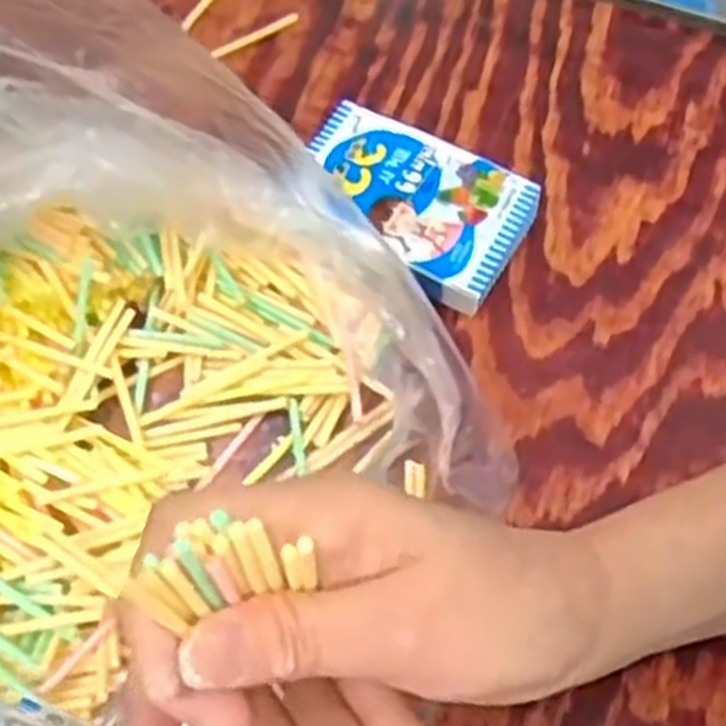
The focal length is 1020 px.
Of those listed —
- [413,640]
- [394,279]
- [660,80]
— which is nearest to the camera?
[413,640]

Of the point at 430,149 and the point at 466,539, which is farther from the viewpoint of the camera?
the point at 430,149

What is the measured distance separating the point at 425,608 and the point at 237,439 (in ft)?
0.631

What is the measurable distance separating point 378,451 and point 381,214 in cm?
11.1

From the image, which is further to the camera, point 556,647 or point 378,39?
point 378,39

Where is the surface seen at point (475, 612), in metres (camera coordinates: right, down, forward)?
(0.028, 0.062, 0.255)

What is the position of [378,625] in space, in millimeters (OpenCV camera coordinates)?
(4, 64, 254)

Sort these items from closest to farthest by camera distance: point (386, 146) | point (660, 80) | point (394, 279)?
point (394, 279) < point (386, 146) < point (660, 80)

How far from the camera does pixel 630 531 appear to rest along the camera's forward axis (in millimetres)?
294

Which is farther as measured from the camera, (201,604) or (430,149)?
(430,149)

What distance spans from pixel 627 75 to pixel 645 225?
0.094 meters

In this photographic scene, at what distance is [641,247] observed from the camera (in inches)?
18.84

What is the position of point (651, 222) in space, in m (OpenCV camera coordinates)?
(0.140, -0.068, 0.481)

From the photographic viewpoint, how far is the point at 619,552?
0.934 feet

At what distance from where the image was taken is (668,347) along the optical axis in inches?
17.87

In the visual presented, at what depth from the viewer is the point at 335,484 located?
10.43 inches

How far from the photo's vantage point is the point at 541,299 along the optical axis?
0.469 m

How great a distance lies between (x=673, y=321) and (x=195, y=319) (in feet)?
0.706

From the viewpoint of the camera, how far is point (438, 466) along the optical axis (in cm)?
39.9

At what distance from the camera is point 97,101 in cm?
35.7

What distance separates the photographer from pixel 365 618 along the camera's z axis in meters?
0.255

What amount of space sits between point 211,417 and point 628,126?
25.6 centimetres

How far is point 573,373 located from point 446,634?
0.219 metres
